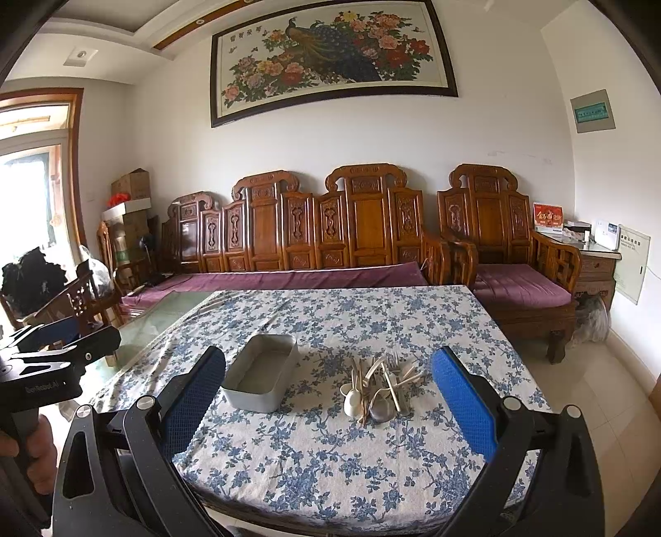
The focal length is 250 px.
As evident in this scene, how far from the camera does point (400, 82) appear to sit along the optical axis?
49.93 inches

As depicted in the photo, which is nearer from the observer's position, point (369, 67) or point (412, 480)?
point (412, 480)

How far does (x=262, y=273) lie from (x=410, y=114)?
146.4 centimetres

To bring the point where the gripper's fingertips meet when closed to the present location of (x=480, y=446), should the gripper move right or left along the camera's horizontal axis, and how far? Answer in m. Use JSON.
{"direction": "right", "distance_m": 0.051}

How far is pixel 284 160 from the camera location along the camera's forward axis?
5.304ft

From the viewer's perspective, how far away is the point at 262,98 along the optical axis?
146.0 centimetres

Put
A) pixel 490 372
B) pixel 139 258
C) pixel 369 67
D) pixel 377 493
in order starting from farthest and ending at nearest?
1. pixel 139 258
2. pixel 369 67
3. pixel 490 372
4. pixel 377 493

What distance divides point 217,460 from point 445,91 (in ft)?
6.731

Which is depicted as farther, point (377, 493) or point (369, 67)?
point (369, 67)

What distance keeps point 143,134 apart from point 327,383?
2.716 m

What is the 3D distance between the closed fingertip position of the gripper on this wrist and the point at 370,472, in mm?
315

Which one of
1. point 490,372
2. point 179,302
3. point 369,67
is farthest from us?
point 369,67

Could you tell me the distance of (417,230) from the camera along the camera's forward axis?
4.933 feet

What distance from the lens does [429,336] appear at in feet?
2.076

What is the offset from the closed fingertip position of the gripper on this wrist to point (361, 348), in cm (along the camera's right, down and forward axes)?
(8.1, 13.8, 49.0)

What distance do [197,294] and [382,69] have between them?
1.781 metres

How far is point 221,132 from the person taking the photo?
1609 millimetres

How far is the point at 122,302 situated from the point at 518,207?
9.460ft

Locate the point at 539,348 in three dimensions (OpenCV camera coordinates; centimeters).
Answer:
(109.2, 35.9, 94.9)

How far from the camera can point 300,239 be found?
166.2 centimetres

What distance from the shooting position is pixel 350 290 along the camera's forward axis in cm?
97.9

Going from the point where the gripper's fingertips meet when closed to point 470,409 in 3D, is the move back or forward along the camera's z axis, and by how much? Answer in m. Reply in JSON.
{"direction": "back", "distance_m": 0.054}

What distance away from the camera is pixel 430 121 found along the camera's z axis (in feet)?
4.406

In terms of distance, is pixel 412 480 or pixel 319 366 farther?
pixel 319 366

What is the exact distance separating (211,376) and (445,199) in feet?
5.450

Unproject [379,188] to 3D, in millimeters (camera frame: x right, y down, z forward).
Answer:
(319, -571, 1519)

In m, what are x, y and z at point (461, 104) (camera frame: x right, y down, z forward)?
(0.897, -1.178, 1.247)
